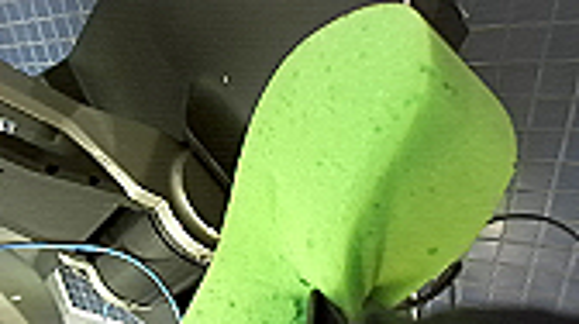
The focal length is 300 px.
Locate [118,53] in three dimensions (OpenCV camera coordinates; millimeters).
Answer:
(-214, -147, 396)

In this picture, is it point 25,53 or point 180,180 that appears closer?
point 180,180

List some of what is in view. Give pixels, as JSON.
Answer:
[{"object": "bright green sponge", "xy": [370, 174]}]

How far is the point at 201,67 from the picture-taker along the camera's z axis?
314 mm

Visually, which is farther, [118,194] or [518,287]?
[518,287]

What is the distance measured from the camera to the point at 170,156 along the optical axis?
0.28 m

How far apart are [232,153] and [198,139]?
0.114 ft

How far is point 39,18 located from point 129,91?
59.8 cm

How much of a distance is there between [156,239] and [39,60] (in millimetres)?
828

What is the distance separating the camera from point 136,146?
0.869 feet

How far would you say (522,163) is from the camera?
48.9 centimetres

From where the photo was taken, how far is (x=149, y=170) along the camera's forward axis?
25.8 cm

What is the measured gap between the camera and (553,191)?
488 millimetres

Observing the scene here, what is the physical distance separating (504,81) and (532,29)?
0.245 ft

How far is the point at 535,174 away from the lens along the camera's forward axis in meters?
0.49

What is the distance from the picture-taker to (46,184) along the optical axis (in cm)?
23.5

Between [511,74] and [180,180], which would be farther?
[511,74]

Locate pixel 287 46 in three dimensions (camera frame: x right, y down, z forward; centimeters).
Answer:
(0.6, -10.5, 26.8)
